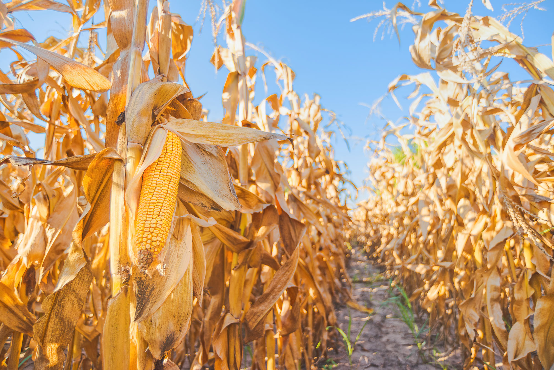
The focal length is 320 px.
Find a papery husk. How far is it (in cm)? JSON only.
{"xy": [169, 317], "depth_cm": 40.5}
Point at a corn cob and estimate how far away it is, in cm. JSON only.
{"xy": [158, 202], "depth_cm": 39.0}
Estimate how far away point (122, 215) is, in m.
0.40
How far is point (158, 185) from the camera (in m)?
0.41
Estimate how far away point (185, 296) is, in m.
0.42
